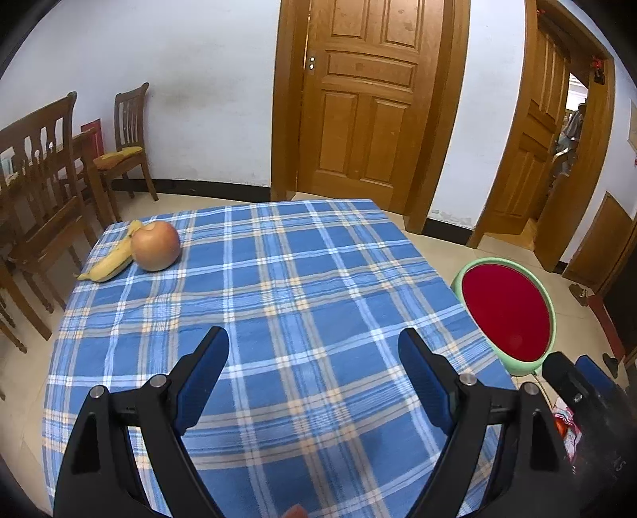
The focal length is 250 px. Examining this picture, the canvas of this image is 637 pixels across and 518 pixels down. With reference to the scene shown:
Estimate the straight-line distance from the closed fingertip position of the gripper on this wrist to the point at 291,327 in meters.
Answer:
0.129

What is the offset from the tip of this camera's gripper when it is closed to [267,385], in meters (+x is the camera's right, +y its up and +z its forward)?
(-0.044, -0.076, 0.072)

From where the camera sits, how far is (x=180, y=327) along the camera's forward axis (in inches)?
9.16

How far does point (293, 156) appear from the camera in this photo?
143.8 cm

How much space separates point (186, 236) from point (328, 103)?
1351 millimetres

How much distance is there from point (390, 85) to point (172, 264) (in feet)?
4.808

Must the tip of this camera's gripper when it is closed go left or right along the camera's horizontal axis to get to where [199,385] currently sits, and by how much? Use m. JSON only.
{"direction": "left", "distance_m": 0.043}

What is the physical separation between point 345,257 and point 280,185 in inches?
48.27

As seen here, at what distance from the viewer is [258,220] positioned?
402 mm

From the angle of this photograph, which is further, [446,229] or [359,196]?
[359,196]

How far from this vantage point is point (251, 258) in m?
0.331

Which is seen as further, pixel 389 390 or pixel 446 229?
pixel 446 229

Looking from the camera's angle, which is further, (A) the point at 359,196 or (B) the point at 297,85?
(A) the point at 359,196

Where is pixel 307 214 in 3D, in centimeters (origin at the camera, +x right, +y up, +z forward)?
(-1.4, 8.8, 43.0)

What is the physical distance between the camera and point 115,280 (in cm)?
26.7

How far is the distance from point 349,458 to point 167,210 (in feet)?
5.845

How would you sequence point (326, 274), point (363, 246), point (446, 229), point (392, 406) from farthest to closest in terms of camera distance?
point (446, 229)
point (363, 246)
point (326, 274)
point (392, 406)

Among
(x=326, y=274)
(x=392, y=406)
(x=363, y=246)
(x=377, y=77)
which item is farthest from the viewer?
(x=377, y=77)

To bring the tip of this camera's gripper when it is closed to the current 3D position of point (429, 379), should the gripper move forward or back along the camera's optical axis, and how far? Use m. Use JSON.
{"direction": "back", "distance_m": 0.056}

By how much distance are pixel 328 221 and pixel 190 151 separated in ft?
4.863

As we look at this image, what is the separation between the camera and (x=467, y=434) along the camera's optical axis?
4.4cm

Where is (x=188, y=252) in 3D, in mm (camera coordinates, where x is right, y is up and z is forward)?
(-188, 18, 328)

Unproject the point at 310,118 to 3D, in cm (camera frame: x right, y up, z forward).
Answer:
(-3.3, 92.2, 136.1)

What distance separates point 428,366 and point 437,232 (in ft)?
5.074

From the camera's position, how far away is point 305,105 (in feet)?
4.300

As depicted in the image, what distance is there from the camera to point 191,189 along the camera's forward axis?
159.8 cm

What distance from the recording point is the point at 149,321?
0.756ft
